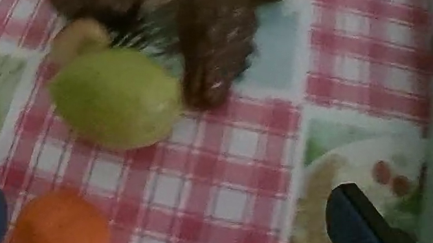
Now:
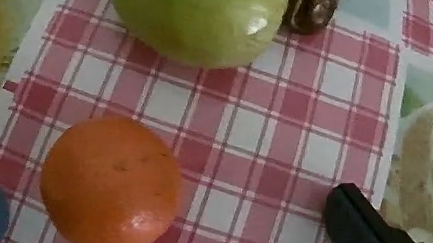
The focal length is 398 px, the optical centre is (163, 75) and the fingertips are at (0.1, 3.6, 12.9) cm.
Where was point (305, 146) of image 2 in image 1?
[216, 199]
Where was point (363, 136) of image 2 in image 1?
[268, 186]
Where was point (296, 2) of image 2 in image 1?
[196, 86]
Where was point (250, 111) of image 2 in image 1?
[168, 176]
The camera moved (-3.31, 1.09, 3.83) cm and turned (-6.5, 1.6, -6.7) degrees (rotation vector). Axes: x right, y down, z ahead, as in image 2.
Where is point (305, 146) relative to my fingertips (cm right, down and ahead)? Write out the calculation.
Same point in image 1: (216, 199)
Lens distortion: large, but it mostly cancels out here
Corrected for the turn = (216, 199) rotated by (6.5, -1.6, 6.7) degrees = (192, 155)
Disparity in x = 192 - 305 = -113 px
Pixels from centre = 192 - 163 = 29 px
Depth = (focal length * move right - pixels from centre * move ahead) / disparity = (398 * (-3.31) - 29 * 3.83) / (-113) = (-1317.38 - 111.07) / (-113) = -1428.45 / (-113) = 12.6 cm
Right of the camera ~ 4.8 cm
Down from the camera ~ 2.4 cm
Offset = (right, down, depth) - fingertips = (4.8, 2.4, 12.6) - (0.1, 3.6, 12.9) = (4.7, -1.2, -0.3) cm
Between the fingers? maybe
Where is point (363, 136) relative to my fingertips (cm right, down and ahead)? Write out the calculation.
Same point in image 1: (268, 186)
Lens distortion: too large to triangulate
Depth by eye ~ 11.9 cm
Right of the camera ~ 6.6 cm
Down from the camera ~ 2.0 cm
Offset = (right, down, depth) - fingertips = (6.6, 2.0, 11.9) - (0.1, 3.6, 12.9) = (6.5, -1.6, -1.0) cm
Between the fingers? no
